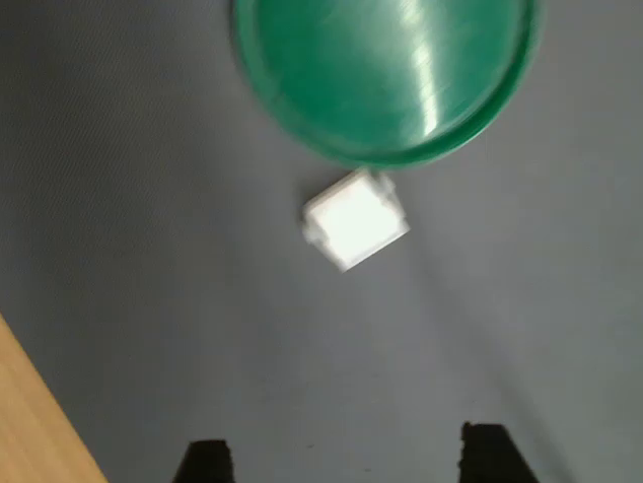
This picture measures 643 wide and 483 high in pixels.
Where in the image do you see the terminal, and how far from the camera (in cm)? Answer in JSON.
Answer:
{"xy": [356, 219], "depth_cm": 20.0}

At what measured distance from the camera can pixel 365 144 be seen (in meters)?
0.196

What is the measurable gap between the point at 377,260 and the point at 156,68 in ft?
0.312

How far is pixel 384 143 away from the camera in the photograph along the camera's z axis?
19.6cm

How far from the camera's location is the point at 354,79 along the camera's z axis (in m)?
0.187

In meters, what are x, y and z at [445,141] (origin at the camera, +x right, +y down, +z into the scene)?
(0.040, -0.032, 0.198)

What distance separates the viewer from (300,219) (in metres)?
0.207

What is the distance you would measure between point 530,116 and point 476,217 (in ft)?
0.123

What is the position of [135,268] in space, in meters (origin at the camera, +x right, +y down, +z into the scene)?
(-0.062, 0.009, 0.208)

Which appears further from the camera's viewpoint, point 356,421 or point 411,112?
point 356,421

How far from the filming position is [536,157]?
20.7 centimetres

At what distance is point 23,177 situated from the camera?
0.193 metres

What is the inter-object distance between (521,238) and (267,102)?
0.101 meters

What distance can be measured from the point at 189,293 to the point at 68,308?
0.040 m

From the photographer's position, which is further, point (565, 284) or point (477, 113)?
point (565, 284)

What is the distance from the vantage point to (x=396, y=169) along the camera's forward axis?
0.666ft

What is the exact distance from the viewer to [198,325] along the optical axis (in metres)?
0.219
